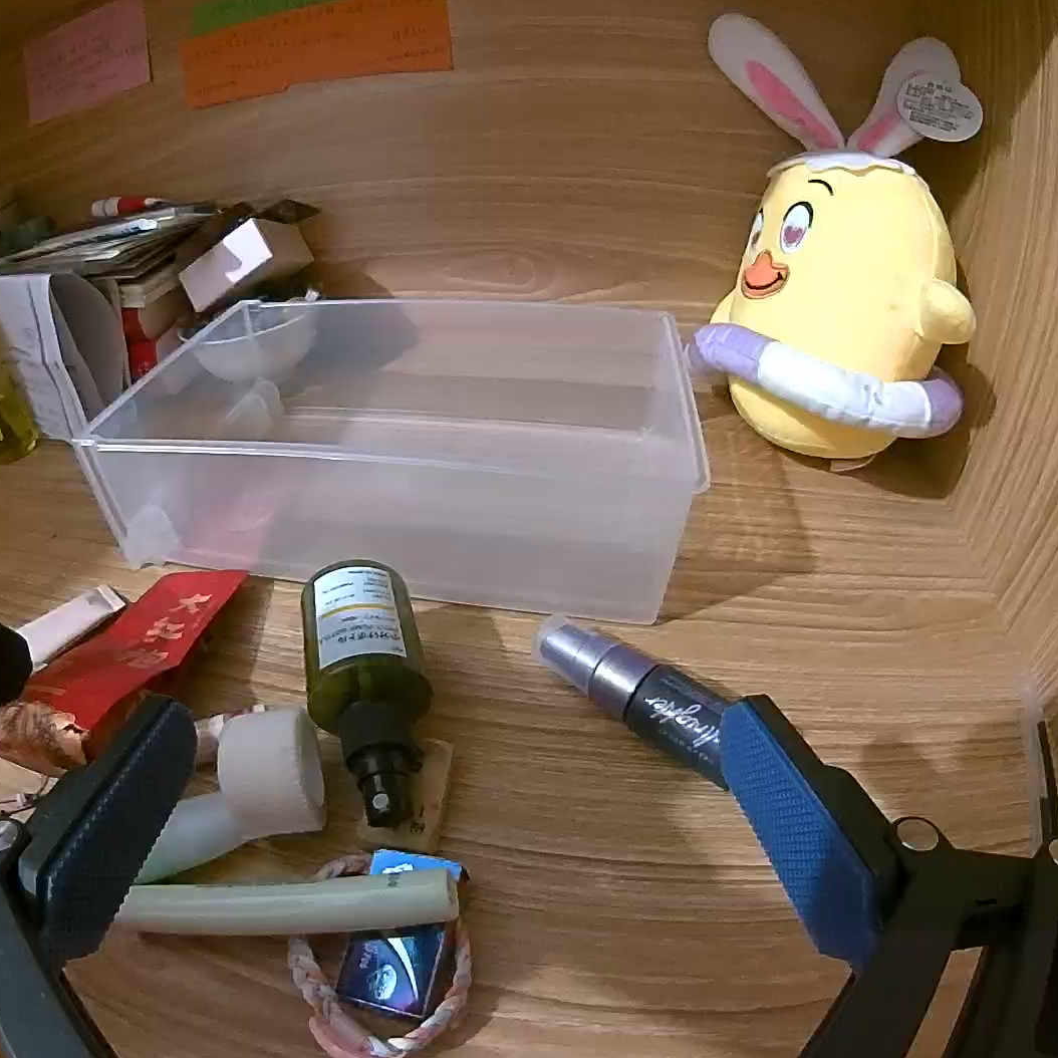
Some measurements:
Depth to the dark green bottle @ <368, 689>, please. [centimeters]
18.6
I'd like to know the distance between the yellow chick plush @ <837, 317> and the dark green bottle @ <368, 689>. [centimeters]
26.2
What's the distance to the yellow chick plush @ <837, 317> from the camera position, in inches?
9.5
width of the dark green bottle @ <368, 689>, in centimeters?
3.9
